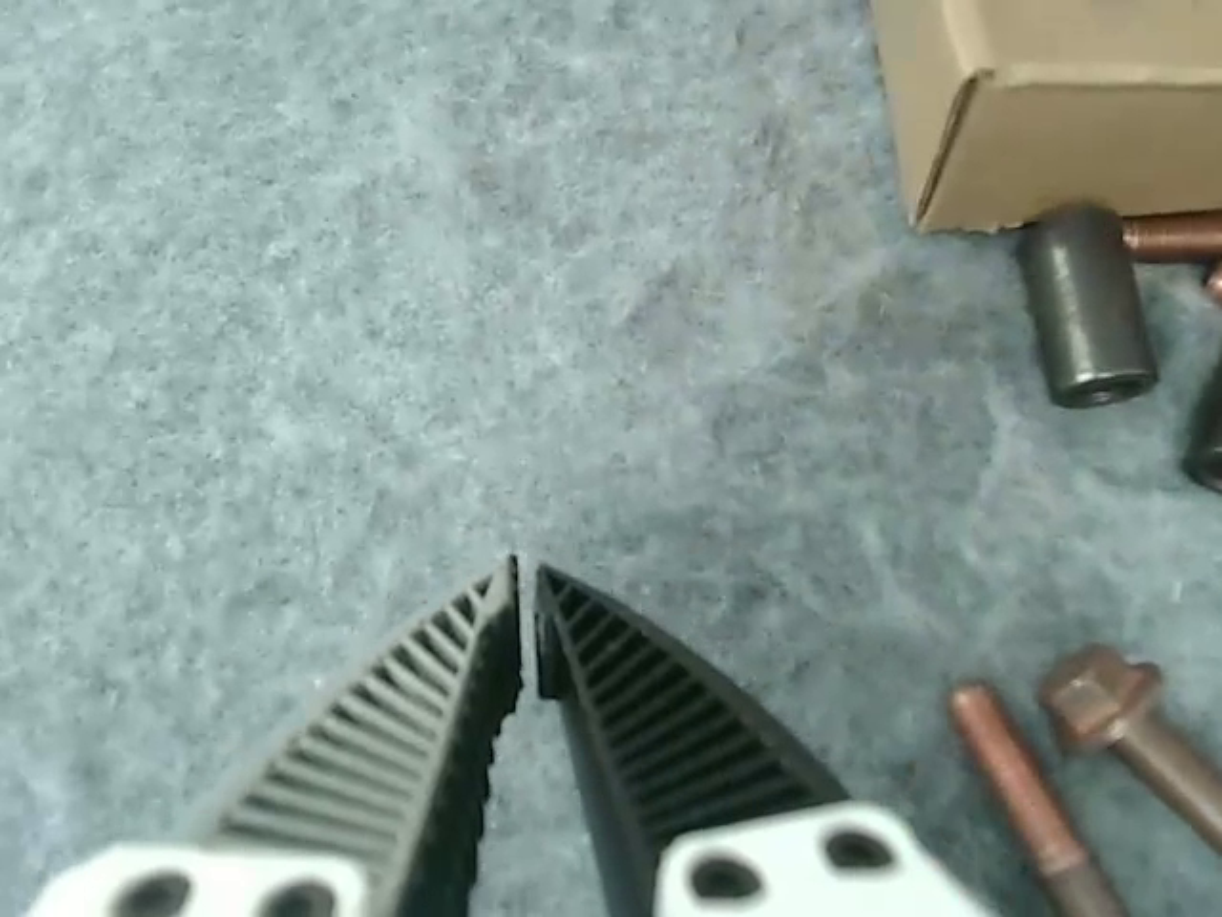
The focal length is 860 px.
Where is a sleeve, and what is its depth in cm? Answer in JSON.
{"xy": [1087, 308], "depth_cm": 15.0}
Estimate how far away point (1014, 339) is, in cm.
16.0
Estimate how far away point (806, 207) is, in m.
0.17
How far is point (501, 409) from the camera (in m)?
0.17
